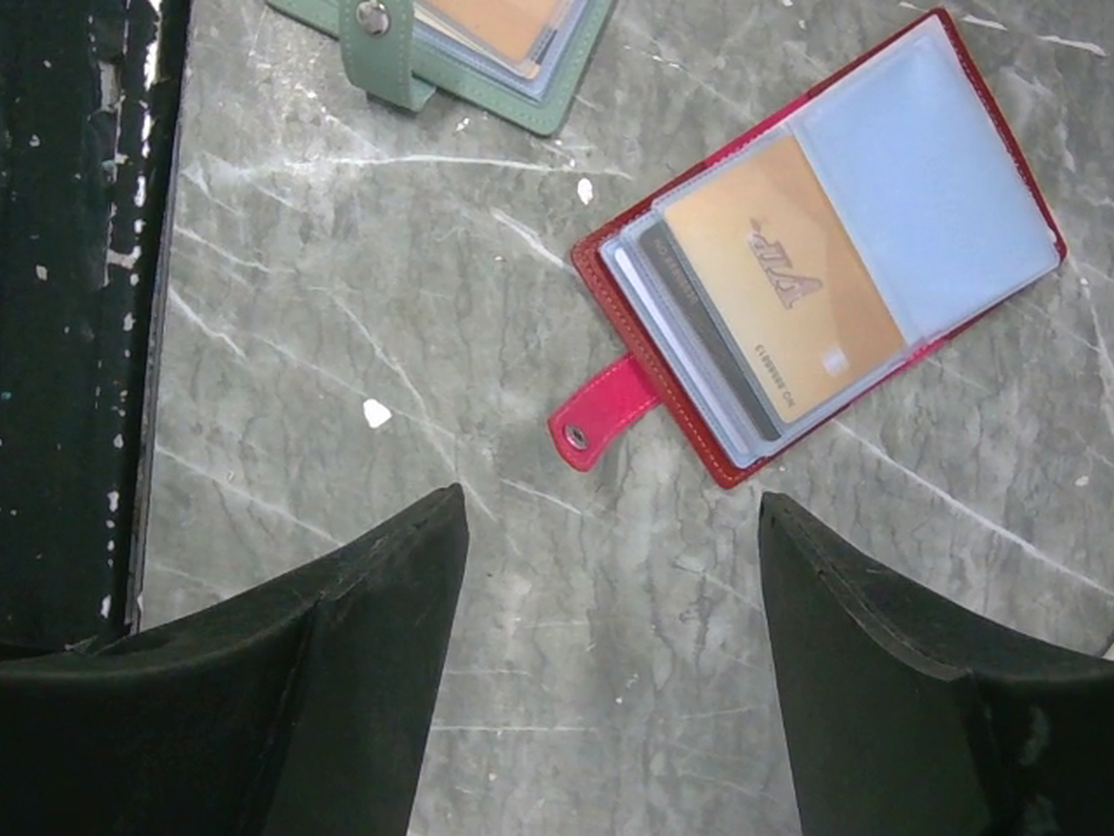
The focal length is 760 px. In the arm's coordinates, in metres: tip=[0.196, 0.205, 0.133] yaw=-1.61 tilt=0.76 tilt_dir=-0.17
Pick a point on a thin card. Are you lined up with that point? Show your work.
Thin card: pixel (657, 242)
Going straight down, the gripper lands at: (584, 438)
Offset right in the picture ≈ 0.026 m
Offset up in the picture ≈ 0.063 m
Picture right, in the arm's axes = (cos(yaw), sin(yaw)) = (cos(-1.61), sin(-1.61)) = (-0.039, -0.999)
Picture up, in the arm's axes = (-sin(yaw), cos(yaw)) = (0.999, -0.039)
Move = offset right × picture right + offset up × picture up = 0.026 × (-0.039, -0.999) + 0.063 × (0.999, -0.039) = (0.062, -0.028) m
Target = tip + move = (0.196, 0.205) + (0.062, -0.028) = (0.258, 0.177) m
Length of the move = √(0.062² + (-0.028)²) = 0.068 m
Lined up (within 0.02 m)? 0.068 ≥ 0.02, so no
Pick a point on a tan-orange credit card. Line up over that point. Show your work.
Tan-orange credit card: pixel (754, 222)
Going straight down, the gripper lands at: (584, 438)
Offset right in the picture ≈ 0.059 m
Offset up in the picture ≈ 0.070 m
Picture right, in the arm's axes = (cos(yaw), sin(yaw)) = (cos(-1.61), sin(-1.61)) = (-0.039, -0.999)
Picture up, in the arm's axes = (-sin(yaw), cos(yaw)) = (0.999, -0.039)
Move = offset right × picture right + offset up × picture up = 0.059 × (-0.039, -0.999) + 0.070 × (0.999, -0.039) = (0.068, -0.062) m
Target = tip + move = (0.196, 0.205) + (0.068, -0.062) = (0.264, 0.143) m
Length of the move = √(0.068² + (-0.062)²) = 0.092 m
Lined up already (within 0.02 m)? 0.092 ≥ 0.02, so no
